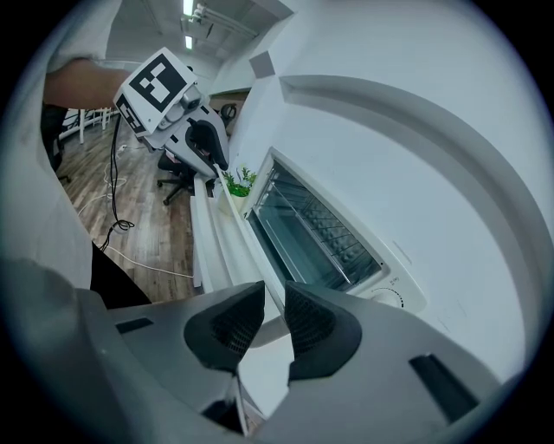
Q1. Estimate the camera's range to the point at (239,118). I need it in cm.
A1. 111.0cm.

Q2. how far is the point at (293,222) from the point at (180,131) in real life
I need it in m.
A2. 0.409m.

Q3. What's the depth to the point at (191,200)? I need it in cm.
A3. 41.2cm.

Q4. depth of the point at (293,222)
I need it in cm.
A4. 47.0cm.

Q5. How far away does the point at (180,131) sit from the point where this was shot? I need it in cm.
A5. 13.8cm.

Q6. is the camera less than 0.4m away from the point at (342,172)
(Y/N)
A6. N.

